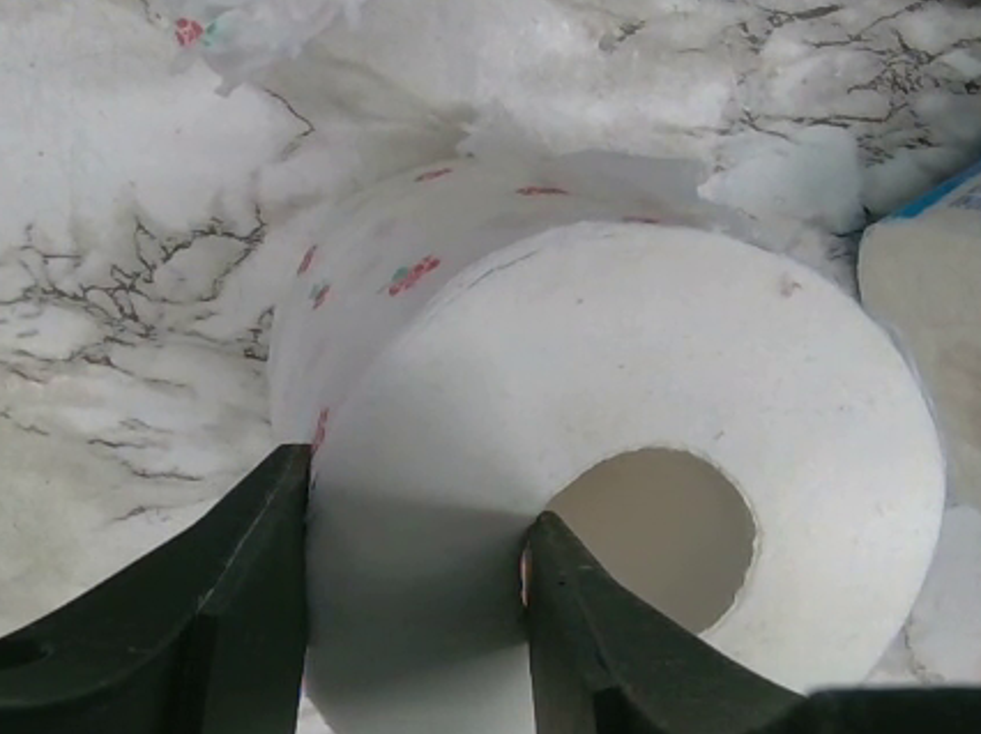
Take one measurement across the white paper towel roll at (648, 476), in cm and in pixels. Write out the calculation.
Real span ~ 10.0 cm
Endpoints: (312, 516), (936, 442)
Span in pixels = sqrt((936 - 312)**2 + (516 - 442)**2) = 628 px
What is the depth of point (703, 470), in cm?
14.2
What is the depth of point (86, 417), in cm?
23.0
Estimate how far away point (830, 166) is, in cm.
25.0
